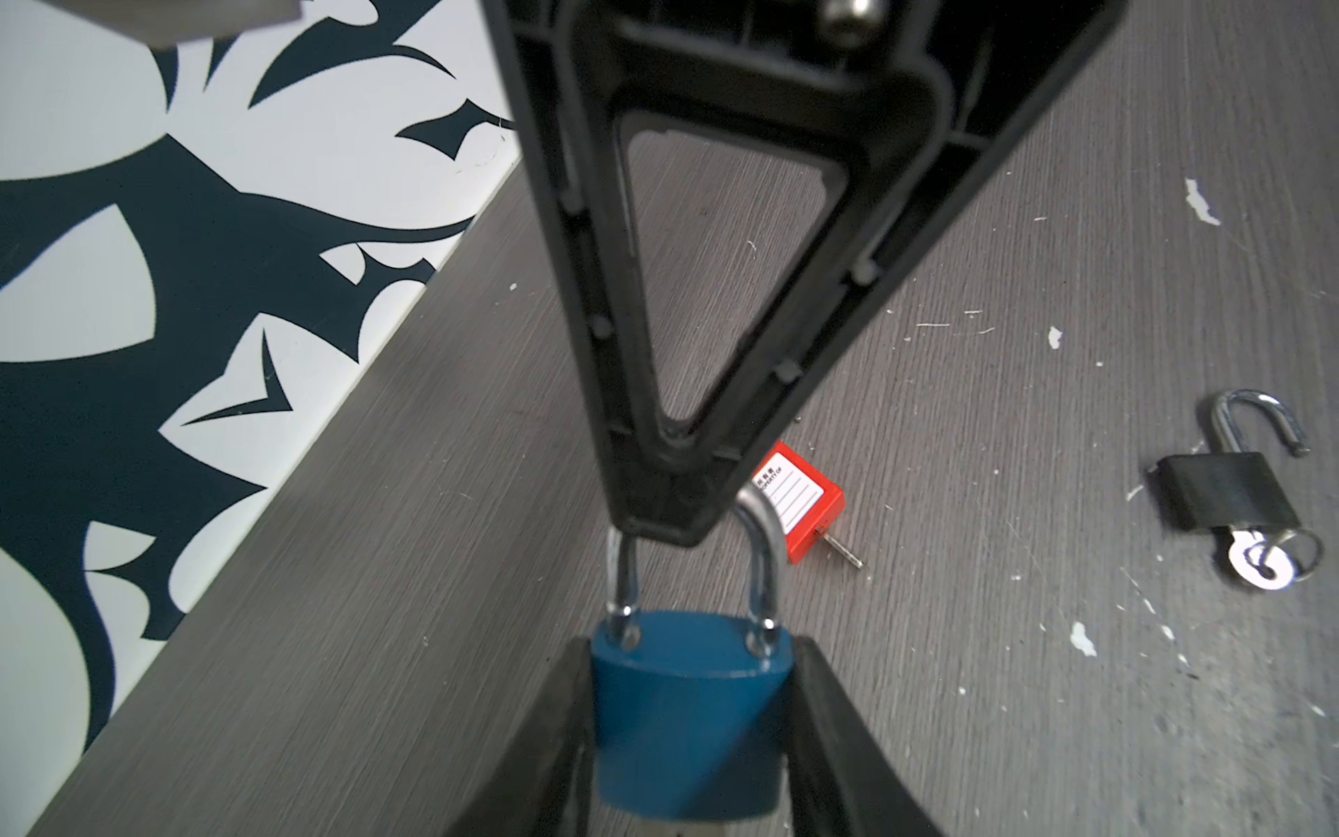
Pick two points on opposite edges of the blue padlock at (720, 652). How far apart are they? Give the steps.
Actual size ≈ 3.7 cm
Edge pixels: (592, 658), (791, 649)
Apparent size = √((791 - 592)² + (658 - 649)²) = 199 px
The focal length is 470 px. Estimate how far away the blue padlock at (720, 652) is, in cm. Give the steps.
Depth = focal length · actual size / apparent size = 470 · 3.7 / 199 = 8.7 cm
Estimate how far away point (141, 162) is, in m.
0.319
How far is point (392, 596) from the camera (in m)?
0.296
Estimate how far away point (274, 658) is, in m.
0.301
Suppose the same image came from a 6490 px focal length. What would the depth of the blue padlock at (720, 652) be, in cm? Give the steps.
Depth = focal length · actual size / apparent size = 6490 · 3.7 / 199 = 120.7 cm
